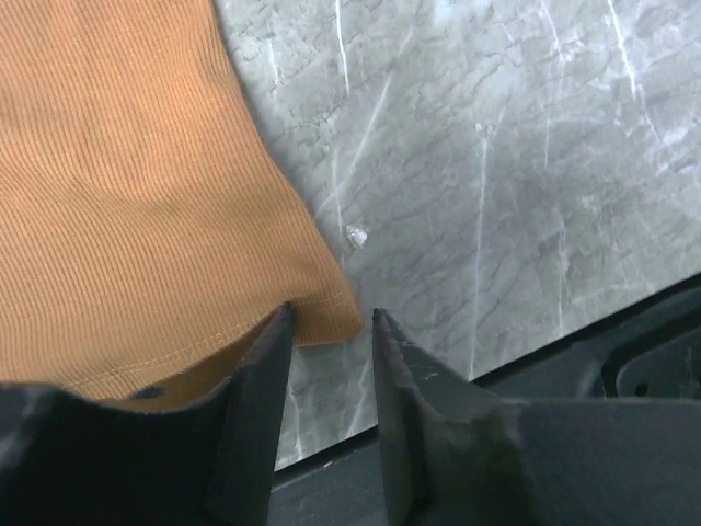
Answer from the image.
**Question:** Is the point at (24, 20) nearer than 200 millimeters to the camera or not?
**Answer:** Yes.

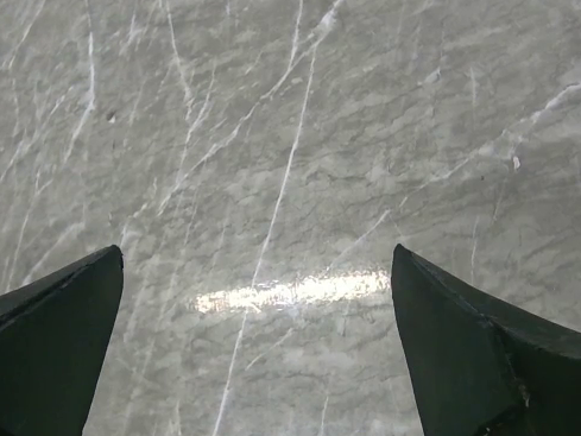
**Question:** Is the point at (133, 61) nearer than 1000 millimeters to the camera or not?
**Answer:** Yes.

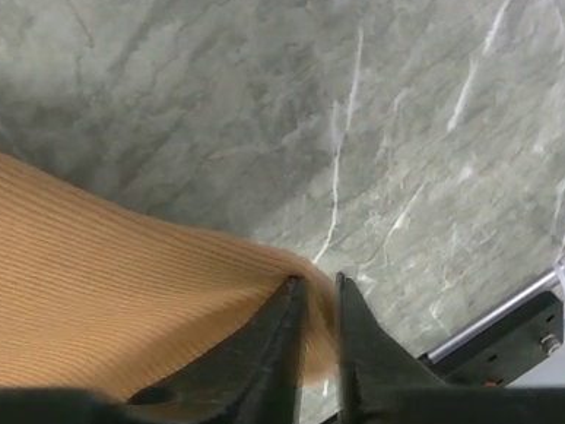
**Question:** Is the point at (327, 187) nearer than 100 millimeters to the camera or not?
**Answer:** No.

